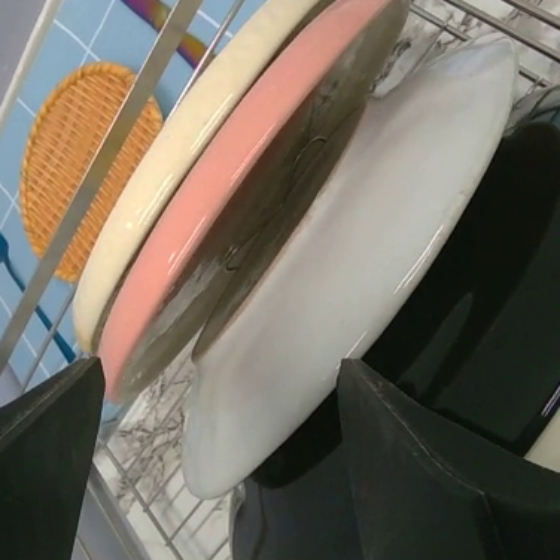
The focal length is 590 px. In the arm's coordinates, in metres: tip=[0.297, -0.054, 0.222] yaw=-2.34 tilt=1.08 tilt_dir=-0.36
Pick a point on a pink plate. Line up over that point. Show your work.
Pink plate: pixel (315, 64)
Spot straight below the gripper: (466, 354)
Error right in the image ≈ 0.016 m (as if seen from straight overhead; perspective puts the point's pixel left of the landing spot)
Error up in the image ≈ 0.085 m
Image right, in the arm's axes = (cos(yaw), sin(yaw)) = (cos(-2.34), sin(-2.34)) = (-0.696, -0.718)
Image up, in the arm's axes = (-sin(yaw), cos(yaw)) = (0.718, -0.696)
Move = error right * image right + error up * image up = 0.016 * (-0.696, -0.718) + 0.085 * (0.718, -0.696) = (0.050, -0.071) m
Target = tip + move = (0.297, -0.054) + (0.050, -0.071) = (0.347, -0.125) m
Length of the move = sqrt(0.050^2 + (-0.071)^2) = 0.087 m
Lined up before the move (within 0.02 m)? 0.087 >= 0.02, so no
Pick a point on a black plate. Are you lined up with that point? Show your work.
Black plate: pixel (493, 340)
Spot straight below the gripper: (466, 354)
Error right in the image ≈ 0.059 m
Error up in the image ≈ 0.007 m
Image right, in the arm's axes = (cos(yaw), sin(yaw)) = (cos(-2.34), sin(-2.34)) = (-0.696, -0.718)
Image up, in the arm's axes = (-sin(yaw), cos(yaw)) = (0.718, -0.696)
Move = error right * image right + error up * image up = 0.059 * (-0.696, -0.718) + 0.007 * (0.718, -0.696) = (-0.036, -0.047) m
Target = tip + move = (0.297, -0.054) + (-0.036, -0.047) = (0.261, -0.101) m
Length of the move = sqrt((-0.036)^2 + (-0.047)^2) = 0.059 m
Lined up (within 0.02 m)? 0.059 >= 0.02, so no
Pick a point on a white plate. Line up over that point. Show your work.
White plate: pixel (191, 127)
Spot straight below the gripper: (466, 354)
Error right in the image ≈ -0.018 m
Error up in the image ≈ 0.070 m
Image right, in the arm's axes = (cos(yaw), sin(yaw)) = (cos(-2.34), sin(-2.34)) = (-0.696, -0.718)
Image up, in the arm's axes = (-sin(yaw), cos(yaw)) = (0.718, -0.696)
Move = error right * image right + error up * image up = -0.018 * (-0.696, -0.718) + 0.070 * (0.718, -0.696) = (0.063, -0.036) m
Target = tip + move = (0.297, -0.054) + (0.063, -0.036) = (0.360, -0.090) m
Length of the move = sqrt(0.063^2 + (-0.036)^2) = 0.073 m
Lined up before the move (within 0.02 m)? 0.073 >= 0.02, so no
